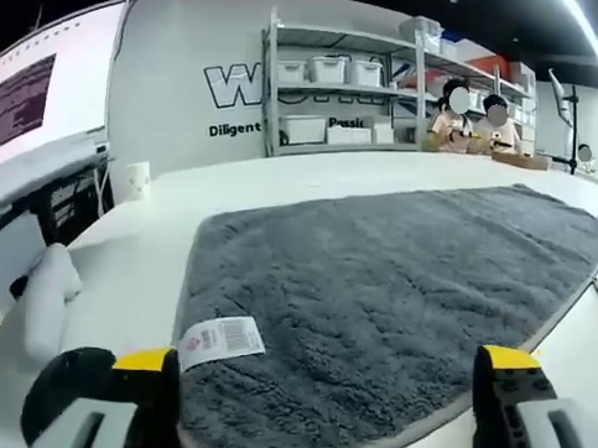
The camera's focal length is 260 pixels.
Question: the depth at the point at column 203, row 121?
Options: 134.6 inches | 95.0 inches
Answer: 95.0 inches

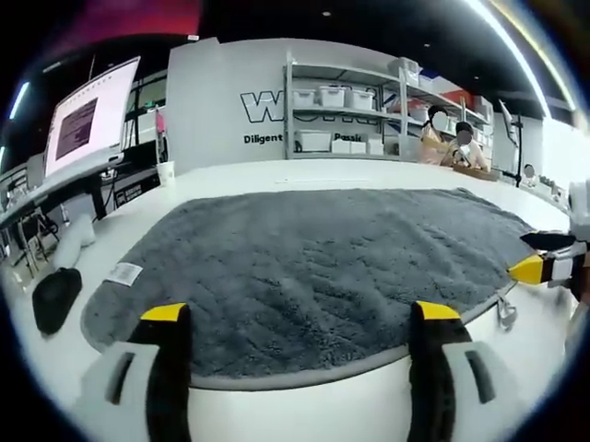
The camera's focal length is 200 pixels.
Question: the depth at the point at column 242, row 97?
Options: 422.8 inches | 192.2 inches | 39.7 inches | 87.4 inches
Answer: 87.4 inches

